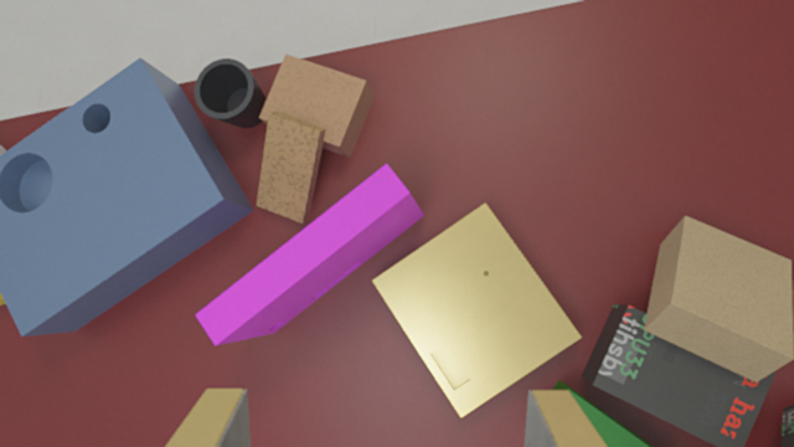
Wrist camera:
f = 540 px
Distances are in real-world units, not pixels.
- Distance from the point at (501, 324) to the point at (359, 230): 5.6 inches
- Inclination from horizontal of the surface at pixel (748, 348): 54°
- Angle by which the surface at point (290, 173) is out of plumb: 59°
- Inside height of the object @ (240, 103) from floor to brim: 1.6 inches
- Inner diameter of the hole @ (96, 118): 1.0 inches
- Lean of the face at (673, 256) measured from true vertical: 1°
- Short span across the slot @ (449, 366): 0.6 inches
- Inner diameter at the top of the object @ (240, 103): 1.7 inches
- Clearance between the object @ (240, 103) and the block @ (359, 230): 5.1 inches
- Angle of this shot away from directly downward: 11°
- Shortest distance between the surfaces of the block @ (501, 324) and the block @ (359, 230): 0.8 inches
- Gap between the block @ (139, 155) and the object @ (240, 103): 0.7 inches
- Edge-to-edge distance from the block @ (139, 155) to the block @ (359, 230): 2.9 inches
